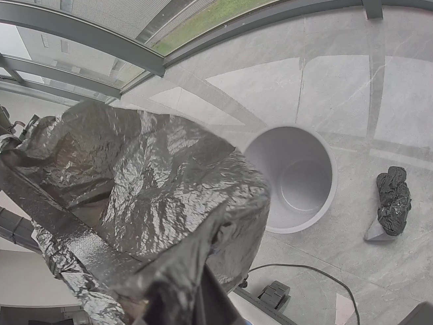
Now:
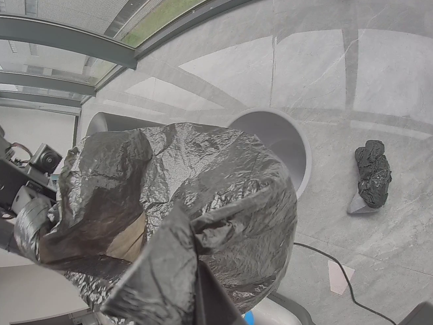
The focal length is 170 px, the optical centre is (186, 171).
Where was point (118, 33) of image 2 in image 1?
[148, 41]
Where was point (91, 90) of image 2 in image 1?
[116, 92]
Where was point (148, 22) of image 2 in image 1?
[180, 32]
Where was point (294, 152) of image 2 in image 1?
[316, 173]
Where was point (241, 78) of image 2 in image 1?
[268, 95]
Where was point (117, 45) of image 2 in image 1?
[147, 51]
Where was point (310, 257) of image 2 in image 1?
[321, 282]
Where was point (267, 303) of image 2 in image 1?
[271, 323]
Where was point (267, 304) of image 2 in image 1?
[270, 323]
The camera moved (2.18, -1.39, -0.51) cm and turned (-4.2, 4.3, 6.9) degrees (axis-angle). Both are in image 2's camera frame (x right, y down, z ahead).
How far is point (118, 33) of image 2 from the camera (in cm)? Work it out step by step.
Same point in image 1: (148, 41)
Lens distortion: too large to triangulate
Depth by eye ≈ 101.6 cm
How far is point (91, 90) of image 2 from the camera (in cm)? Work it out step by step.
Same point in image 1: (116, 92)
Lens distortion: too large to triangulate
Depth by eye ≈ 223.5 cm
